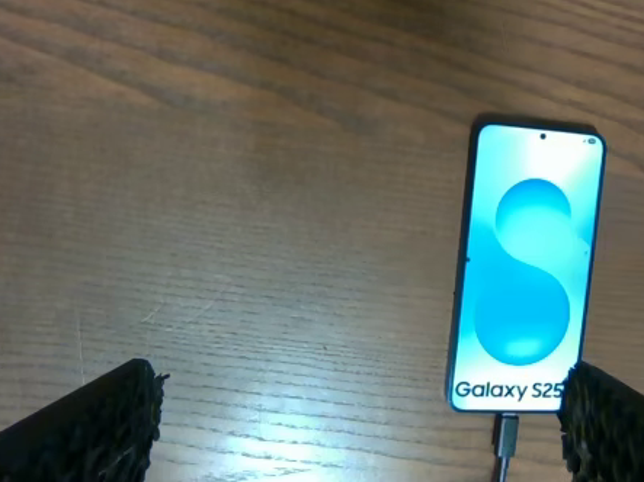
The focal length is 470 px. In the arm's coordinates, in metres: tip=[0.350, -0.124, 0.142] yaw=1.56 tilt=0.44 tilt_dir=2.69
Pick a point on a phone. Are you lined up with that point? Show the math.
Phone: pixel (534, 177)
Going straight down, the gripper lands at: (305, 267)
Offset right in the image ≈ 0.120 m
Offset up in the image ≈ 0.047 m
Image right, in the arm's axes = (cos(yaw), sin(yaw)) = (cos(1.56), sin(1.56)) = (0.011, 1.000)
Image up, in the arm's axes = (-sin(yaw), cos(yaw)) = (-1.000, 0.011)
Move = offset right × image right + offset up × image up = 0.120 × (0.011, 1.000) + 0.047 × (-1.000, 0.011) = (-0.046, 0.121) m
New position = tip + move = (0.350, -0.124) + (-0.046, 0.121) = (0.304, -0.003) m
Distance to move = √((-0.046)² + 0.121²) = 0.129 m
Lined up (within 0.02 m)? 0.129 ≥ 0.02, so no
